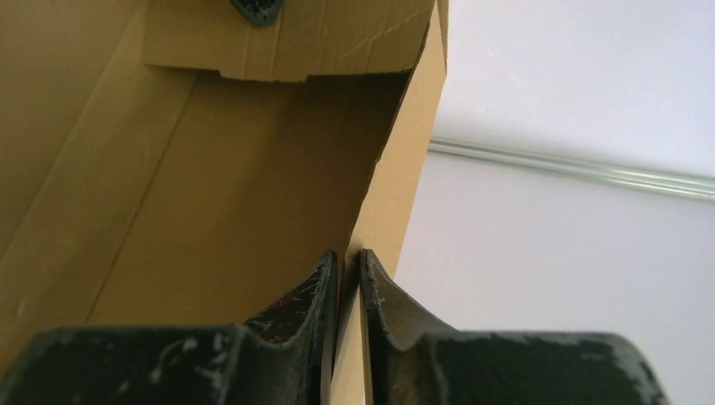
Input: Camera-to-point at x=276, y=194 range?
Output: 7.5 inches
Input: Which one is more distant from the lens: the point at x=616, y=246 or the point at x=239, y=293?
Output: the point at x=616, y=246
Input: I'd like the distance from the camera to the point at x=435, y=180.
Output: 30.8 inches
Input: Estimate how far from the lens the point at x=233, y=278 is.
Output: 7.2 inches
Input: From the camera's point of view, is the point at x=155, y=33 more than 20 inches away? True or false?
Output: false
